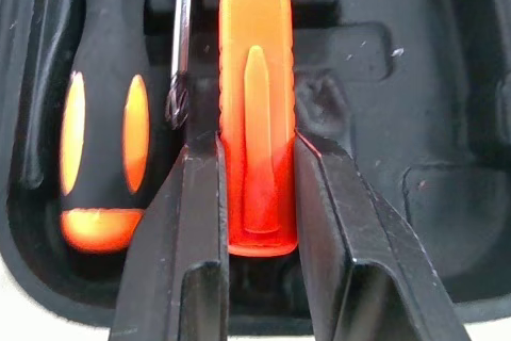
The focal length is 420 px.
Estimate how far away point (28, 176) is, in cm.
10.3
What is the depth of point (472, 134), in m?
0.11
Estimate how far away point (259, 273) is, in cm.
9.9
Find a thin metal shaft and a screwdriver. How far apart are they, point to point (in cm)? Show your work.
Thin metal shaft: pixel (176, 106), depth ≈ 10.7 cm
Screwdriver: pixel (257, 31), depth ≈ 9.5 cm
Gap in the image plane ≈ 2.6 cm
Depth gap = 10.7 − 9.5 = 1.2 cm
Distance = √(gap in the image plane² + depth gap²) = √(2.6² + 1.2²) = 2.9 cm
